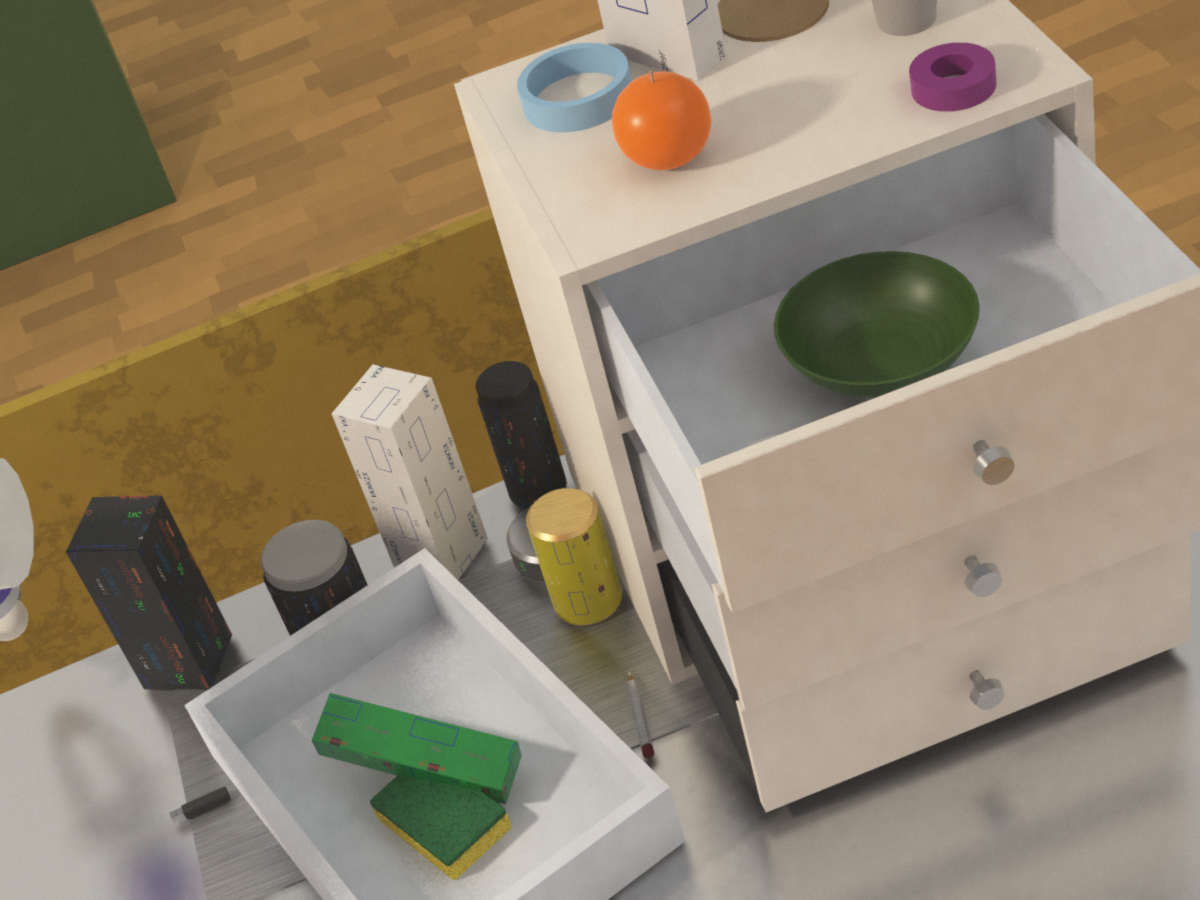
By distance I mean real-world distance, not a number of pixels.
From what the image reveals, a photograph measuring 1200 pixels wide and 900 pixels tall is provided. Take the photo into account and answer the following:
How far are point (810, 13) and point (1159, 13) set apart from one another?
228.0cm

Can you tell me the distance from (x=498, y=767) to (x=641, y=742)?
0.420 ft

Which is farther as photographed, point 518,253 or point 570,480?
point 570,480

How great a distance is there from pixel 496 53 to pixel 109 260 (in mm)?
908

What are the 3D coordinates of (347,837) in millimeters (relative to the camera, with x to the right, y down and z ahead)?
(-218, 334, 1661)

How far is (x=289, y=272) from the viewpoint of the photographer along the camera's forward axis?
3597 mm

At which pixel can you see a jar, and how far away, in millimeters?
(519,432), 1839 millimeters

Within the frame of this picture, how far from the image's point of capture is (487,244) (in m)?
2.12

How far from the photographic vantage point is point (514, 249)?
1.64 m

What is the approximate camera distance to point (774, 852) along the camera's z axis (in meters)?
1.57

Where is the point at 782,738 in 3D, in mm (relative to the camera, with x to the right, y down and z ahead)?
(144, 228, 1523)

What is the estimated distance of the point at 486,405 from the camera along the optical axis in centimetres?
182.7

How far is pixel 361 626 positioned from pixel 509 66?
529 millimetres

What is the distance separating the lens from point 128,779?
176.8 centimetres

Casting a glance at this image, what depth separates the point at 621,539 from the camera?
1.67m

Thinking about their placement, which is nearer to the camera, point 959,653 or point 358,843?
point 959,653

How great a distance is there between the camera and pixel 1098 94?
3486 mm

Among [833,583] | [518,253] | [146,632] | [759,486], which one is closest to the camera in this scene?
[759,486]
